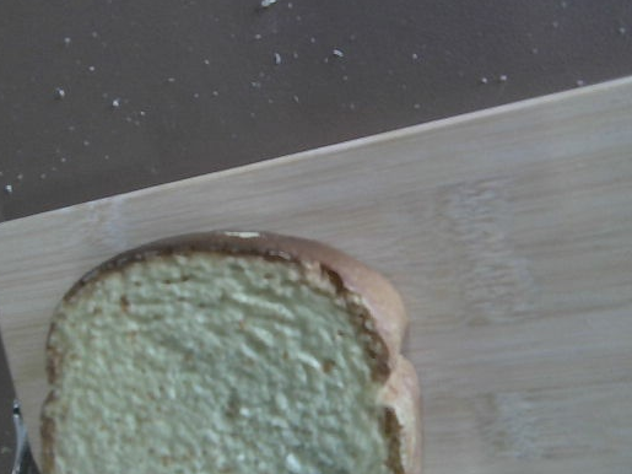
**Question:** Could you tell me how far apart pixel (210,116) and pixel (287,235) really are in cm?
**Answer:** 5.0

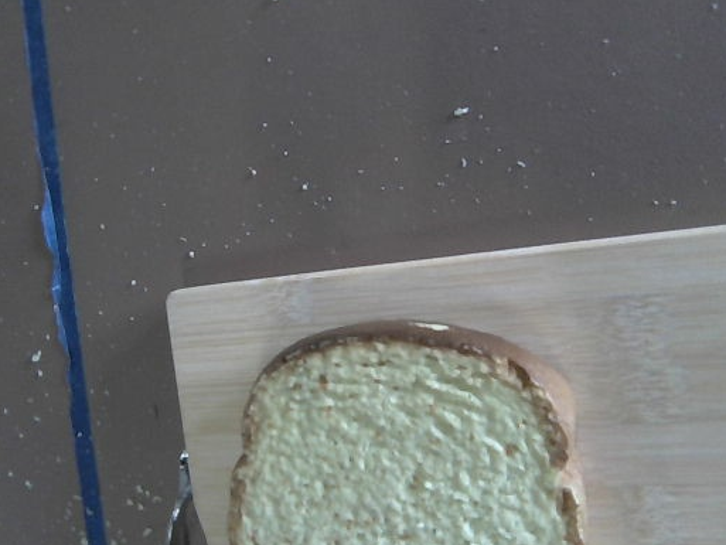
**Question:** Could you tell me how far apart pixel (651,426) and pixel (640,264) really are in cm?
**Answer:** 4.9

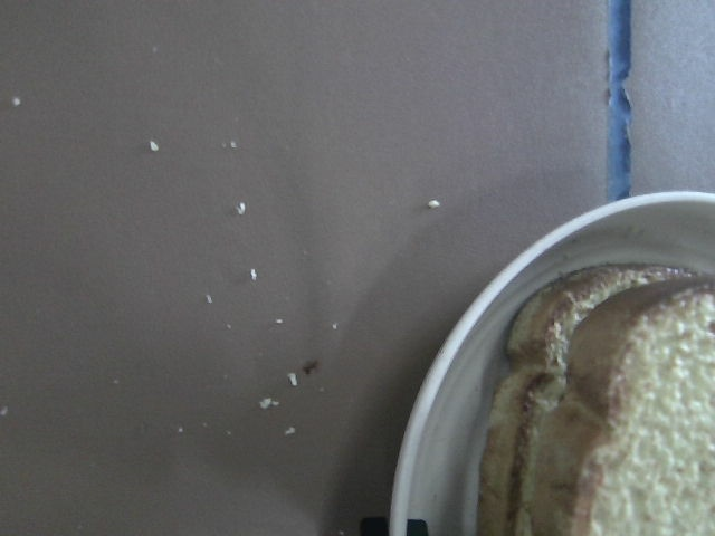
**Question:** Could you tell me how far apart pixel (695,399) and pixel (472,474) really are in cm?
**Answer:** 6.5

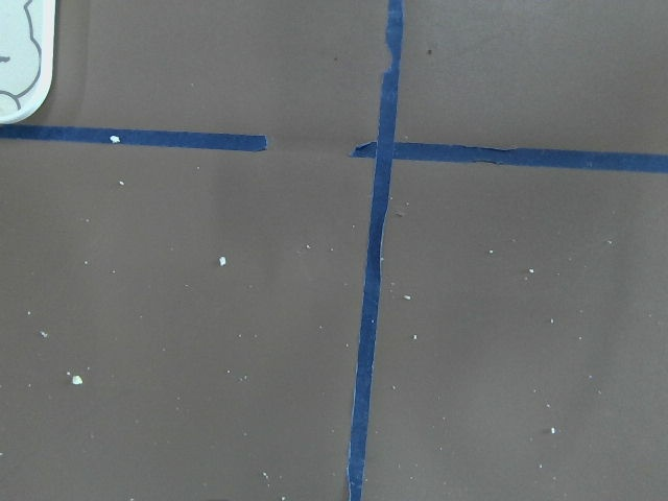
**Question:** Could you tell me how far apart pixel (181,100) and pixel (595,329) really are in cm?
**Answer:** 27.9

